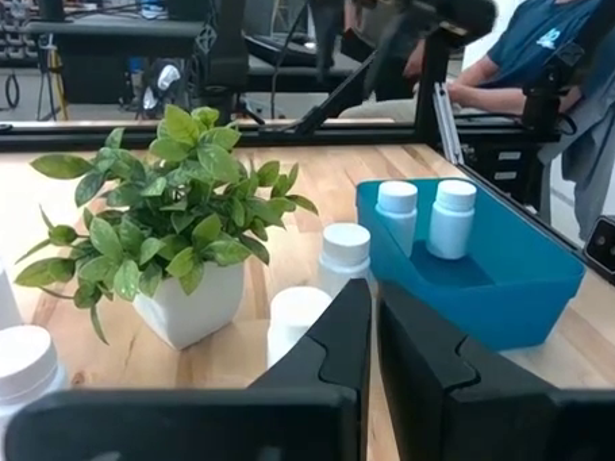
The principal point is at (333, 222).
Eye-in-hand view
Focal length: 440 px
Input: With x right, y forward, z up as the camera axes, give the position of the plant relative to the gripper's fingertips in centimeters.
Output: (-9.4, 13.9, 2.2)
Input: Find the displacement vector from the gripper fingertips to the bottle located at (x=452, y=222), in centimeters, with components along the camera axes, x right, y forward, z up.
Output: (10.6, 32.1, 1.9)
